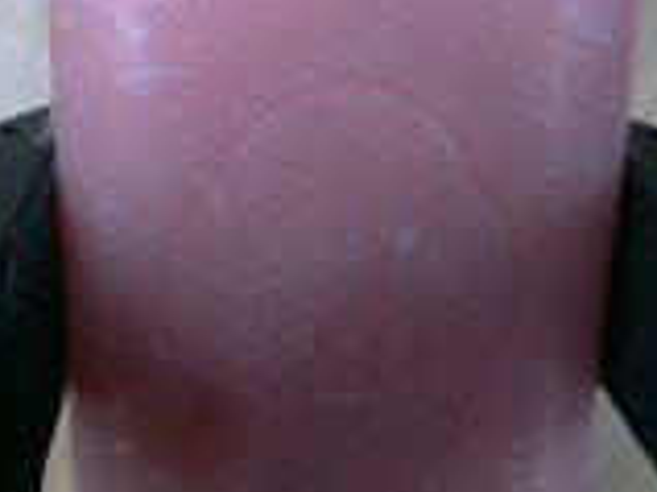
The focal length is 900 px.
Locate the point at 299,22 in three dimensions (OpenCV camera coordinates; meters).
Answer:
(-0.002, -0.018, 0.071)

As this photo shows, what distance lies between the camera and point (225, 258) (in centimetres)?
7.6

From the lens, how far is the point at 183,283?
0.076 m

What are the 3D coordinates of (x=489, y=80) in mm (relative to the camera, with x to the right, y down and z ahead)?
(13, -13, 73)

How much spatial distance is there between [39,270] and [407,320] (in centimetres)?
3.1

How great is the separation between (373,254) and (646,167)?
0.087ft

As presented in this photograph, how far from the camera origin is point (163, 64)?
0.233 ft

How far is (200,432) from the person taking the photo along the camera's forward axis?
81 millimetres

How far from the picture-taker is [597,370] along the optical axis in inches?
3.41

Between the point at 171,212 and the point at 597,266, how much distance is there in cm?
3.7

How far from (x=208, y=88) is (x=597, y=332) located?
0.135 ft

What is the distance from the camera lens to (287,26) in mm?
71

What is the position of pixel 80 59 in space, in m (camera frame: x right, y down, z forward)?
(-0.020, -0.015, 0.071)

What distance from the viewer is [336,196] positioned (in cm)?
7.4

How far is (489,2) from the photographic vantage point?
7.2 centimetres

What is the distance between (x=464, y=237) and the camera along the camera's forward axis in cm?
7.6
